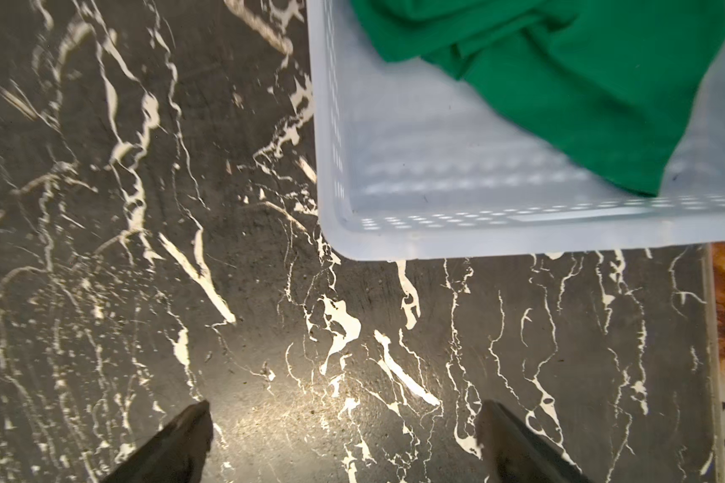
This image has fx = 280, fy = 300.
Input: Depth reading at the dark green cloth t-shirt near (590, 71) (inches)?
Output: 6.9in
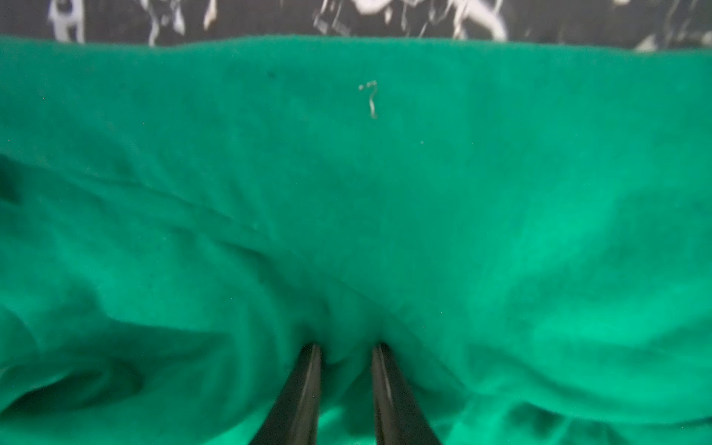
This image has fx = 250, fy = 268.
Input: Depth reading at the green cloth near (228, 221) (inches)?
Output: 3.7in
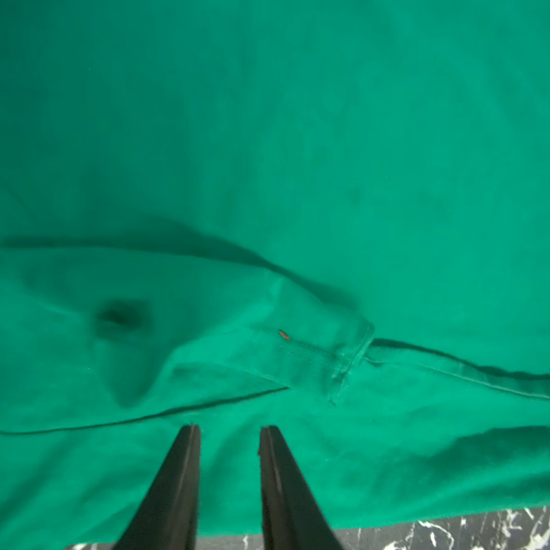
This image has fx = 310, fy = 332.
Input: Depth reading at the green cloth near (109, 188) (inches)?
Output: 5.6in
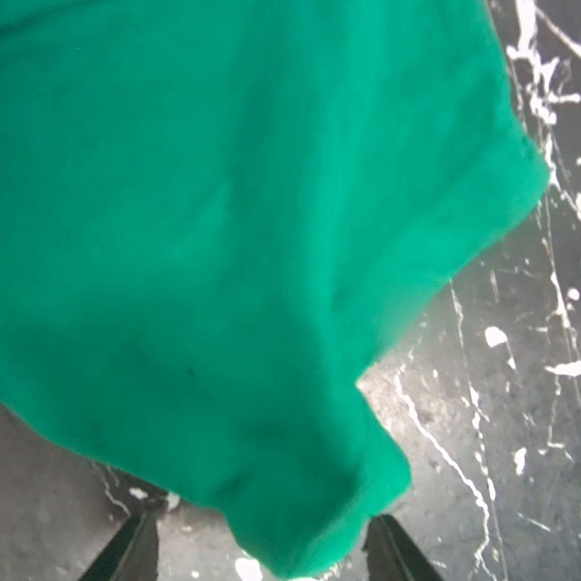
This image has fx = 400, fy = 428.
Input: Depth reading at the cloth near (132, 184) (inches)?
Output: 4.3in
